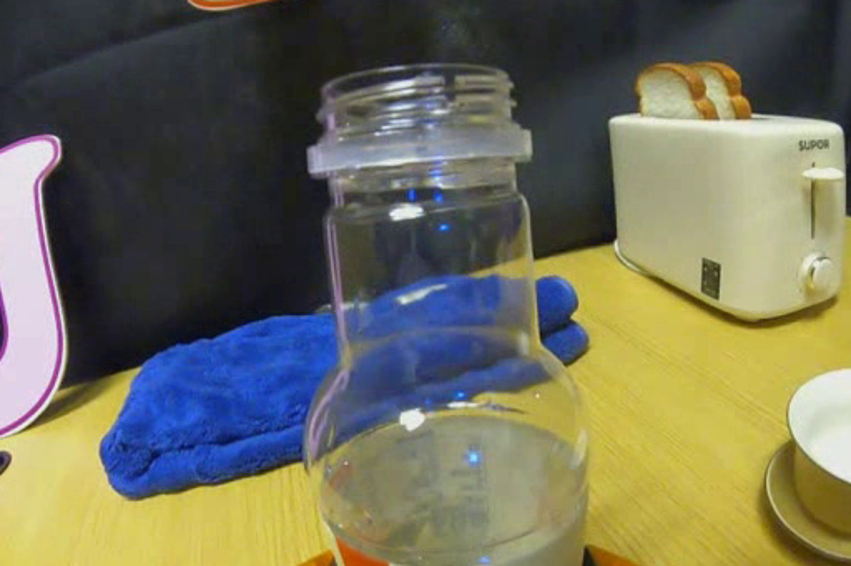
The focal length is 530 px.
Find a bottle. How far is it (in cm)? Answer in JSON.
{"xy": [442, 420], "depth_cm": 8.6}
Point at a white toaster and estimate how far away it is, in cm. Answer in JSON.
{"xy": [730, 185], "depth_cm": 30.9}
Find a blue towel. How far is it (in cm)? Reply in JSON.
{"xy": [206, 429], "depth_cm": 28.6}
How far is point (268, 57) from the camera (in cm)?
36.4
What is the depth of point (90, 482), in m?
0.28
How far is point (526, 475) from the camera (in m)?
0.09
